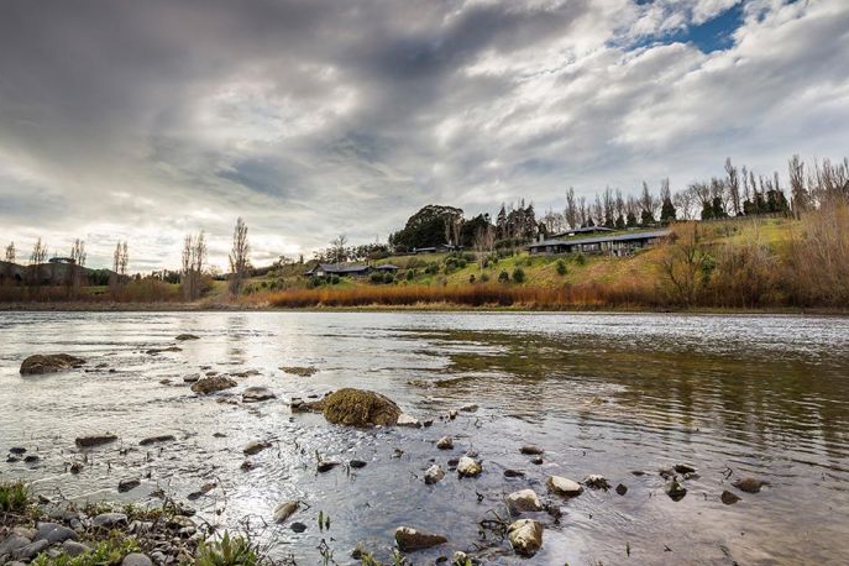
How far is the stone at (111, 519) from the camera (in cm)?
498.6
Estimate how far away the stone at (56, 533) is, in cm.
452.3
